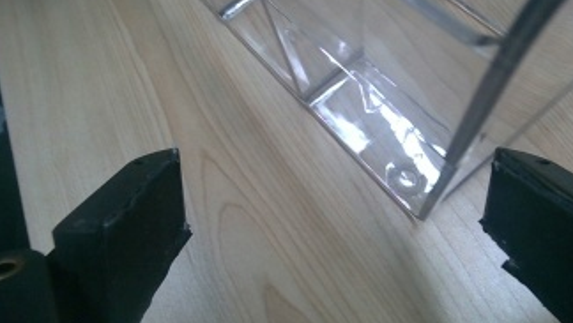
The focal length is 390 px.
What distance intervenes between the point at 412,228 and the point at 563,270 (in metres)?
0.092

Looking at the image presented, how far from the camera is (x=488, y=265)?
0.151 m

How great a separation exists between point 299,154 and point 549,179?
4.66 inches

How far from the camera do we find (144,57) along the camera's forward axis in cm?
22.7

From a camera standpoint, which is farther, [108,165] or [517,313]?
[108,165]

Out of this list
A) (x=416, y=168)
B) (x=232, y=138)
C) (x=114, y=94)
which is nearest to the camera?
(x=416, y=168)

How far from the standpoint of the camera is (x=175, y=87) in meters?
0.214

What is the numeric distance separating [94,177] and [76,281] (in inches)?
6.09

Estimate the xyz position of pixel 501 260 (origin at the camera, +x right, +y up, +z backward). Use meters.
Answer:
(0.085, -0.039, -0.150)

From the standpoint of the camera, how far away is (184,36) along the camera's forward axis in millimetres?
226

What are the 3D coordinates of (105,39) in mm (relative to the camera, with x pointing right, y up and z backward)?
(-112, 76, -239)

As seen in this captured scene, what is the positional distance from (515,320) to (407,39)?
0.443 feet

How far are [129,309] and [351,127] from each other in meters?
0.133

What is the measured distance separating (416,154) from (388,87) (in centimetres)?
3.7

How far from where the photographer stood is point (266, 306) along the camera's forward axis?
0.164 meters

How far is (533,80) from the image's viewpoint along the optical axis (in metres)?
0.172

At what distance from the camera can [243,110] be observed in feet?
0.655

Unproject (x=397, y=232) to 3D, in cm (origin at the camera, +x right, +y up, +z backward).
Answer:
(4.7, -3.0, -16.3)

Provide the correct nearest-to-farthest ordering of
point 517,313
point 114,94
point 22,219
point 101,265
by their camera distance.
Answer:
point 101,265 → point 517,313 → point 114,94 → point 22,219

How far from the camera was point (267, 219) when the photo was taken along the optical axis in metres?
0.177

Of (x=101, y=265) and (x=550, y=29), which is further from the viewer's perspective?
(x=550, y=29)

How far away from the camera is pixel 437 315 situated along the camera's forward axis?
0.149 m

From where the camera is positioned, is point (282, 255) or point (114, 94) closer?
point (282, 255)
